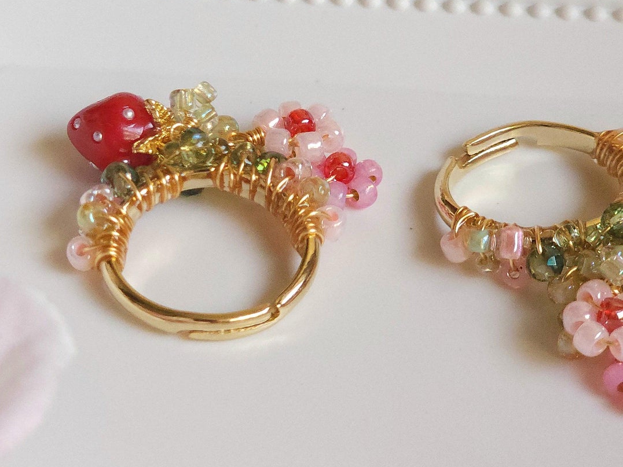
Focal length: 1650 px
Q: Give the depth of the floral bead cluster located at [207, 147] relative to the camera. Roughly is fine. Tell me briefly.
A: It's about 6 inches away.
Q: Before I go further, how long is the floral bead cluster located at [207, 147]? Roughly is fine. Tell me briefly.
A: Looks like 1 inch.
Q: Give me the range from the camera to the adjustable ring shank located at [216, 319]. Roughly is fine. Tell me briefly.
A: The adjustable ring shank located at [216, 319] sits about 5 inches away.
